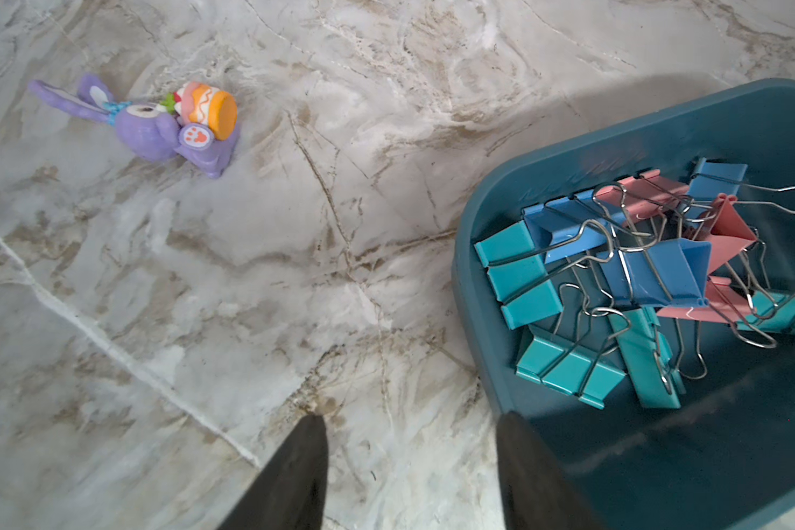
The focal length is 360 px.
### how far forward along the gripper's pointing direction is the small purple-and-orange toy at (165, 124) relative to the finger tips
about 12.4 centimetres

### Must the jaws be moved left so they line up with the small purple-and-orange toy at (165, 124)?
yes

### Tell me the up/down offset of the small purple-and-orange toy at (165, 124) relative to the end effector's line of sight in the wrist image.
up: 4.6 centimetres

